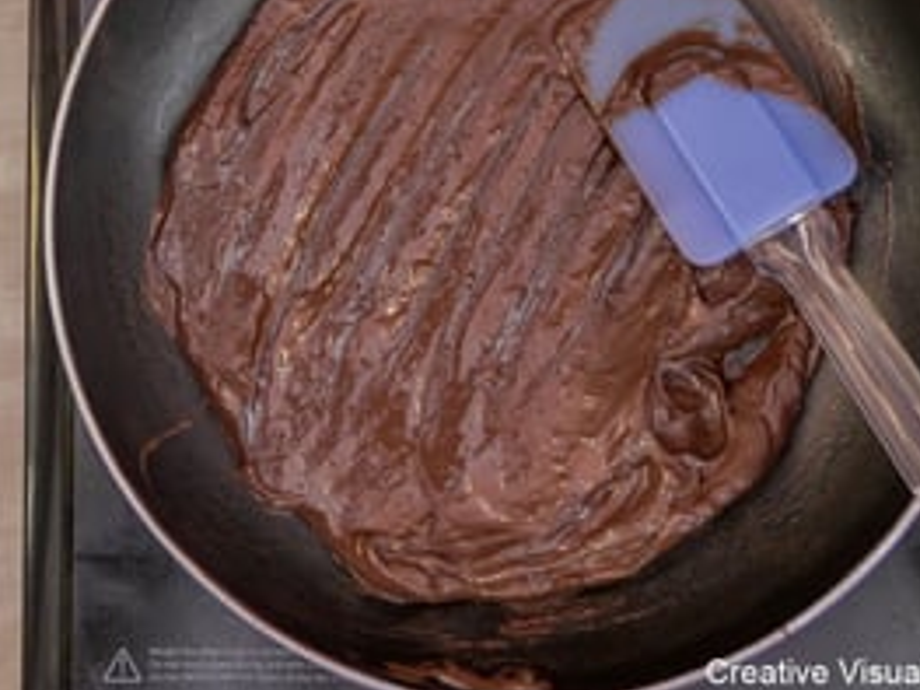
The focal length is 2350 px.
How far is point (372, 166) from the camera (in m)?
0.687
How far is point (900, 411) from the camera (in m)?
0.619
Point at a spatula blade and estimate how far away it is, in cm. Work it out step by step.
Pixel: (708, 120)
Edge pixels: (610, 1), (792, 222)
Size in the image = sqrt((792 - 610)^2 + (222 - 1)^2) = 286 px
Actual size: about 7.9 cm
Distance from the camera = focal length * actual size / size in the image = 2350 * 7.9 / 286 = 64.9 cm
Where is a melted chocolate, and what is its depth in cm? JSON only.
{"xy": [463, 253], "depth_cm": 68.3}
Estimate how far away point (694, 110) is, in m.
0.650
